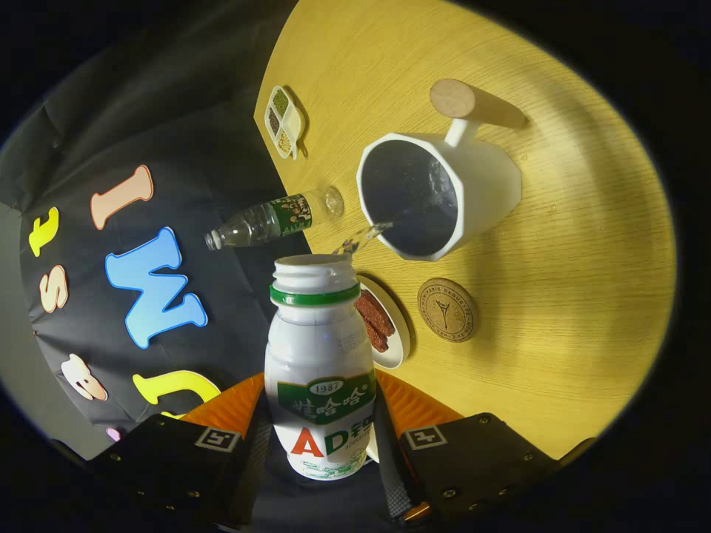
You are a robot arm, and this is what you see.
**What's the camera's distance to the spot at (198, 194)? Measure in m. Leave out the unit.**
0.606

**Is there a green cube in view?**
No.

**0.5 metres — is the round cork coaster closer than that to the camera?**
Yes.

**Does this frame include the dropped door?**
No.

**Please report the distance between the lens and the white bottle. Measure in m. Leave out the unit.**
0.093

